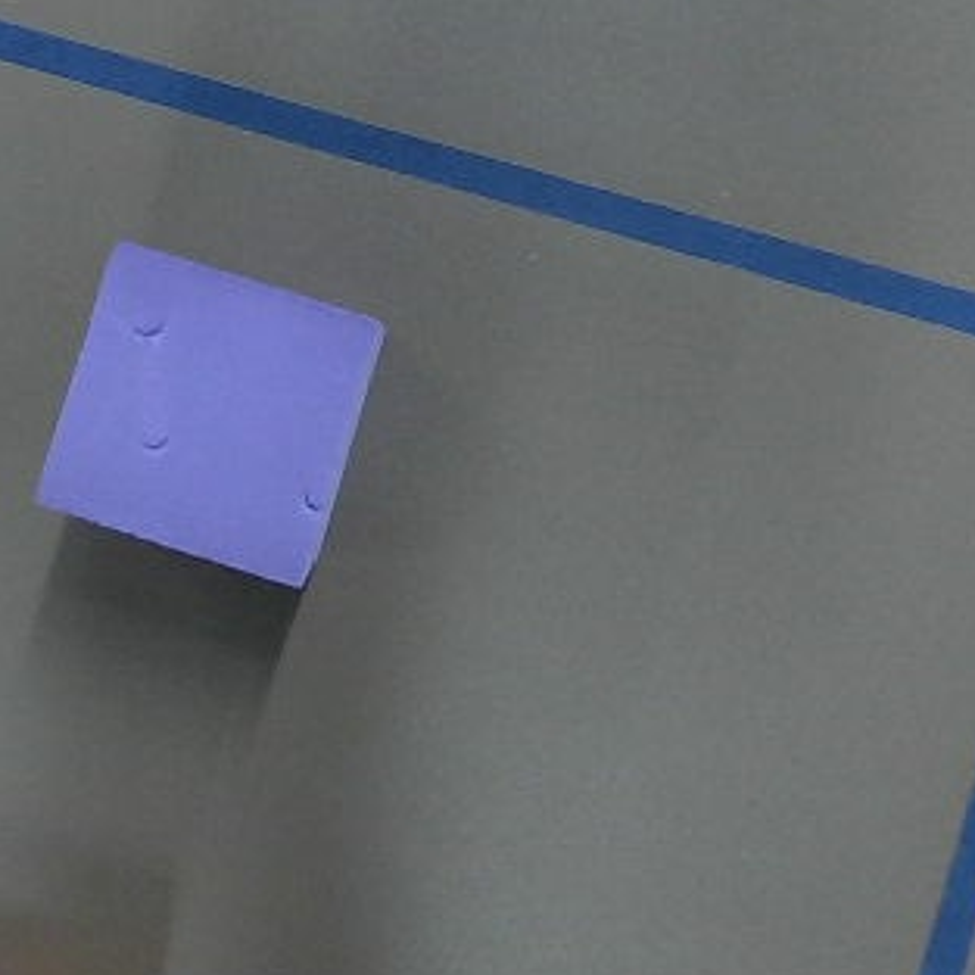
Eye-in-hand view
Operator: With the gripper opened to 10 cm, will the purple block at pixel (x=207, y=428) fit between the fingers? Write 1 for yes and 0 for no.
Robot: 1
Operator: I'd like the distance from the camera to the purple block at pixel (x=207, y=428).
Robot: ~31.2 cm
